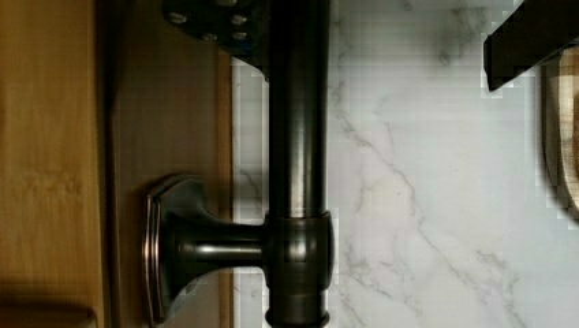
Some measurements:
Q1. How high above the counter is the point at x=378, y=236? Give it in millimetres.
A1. 0

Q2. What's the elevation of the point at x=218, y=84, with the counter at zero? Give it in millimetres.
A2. 20

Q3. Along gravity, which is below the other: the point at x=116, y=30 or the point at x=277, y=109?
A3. point at x=277, y=109

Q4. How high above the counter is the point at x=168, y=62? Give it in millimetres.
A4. 79

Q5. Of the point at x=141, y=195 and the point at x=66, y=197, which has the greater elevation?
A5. point at x=66, y=197

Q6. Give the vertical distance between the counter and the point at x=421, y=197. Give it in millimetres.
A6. 0

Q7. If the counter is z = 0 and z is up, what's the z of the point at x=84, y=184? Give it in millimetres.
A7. 128

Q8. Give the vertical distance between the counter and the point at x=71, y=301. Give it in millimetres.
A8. 128

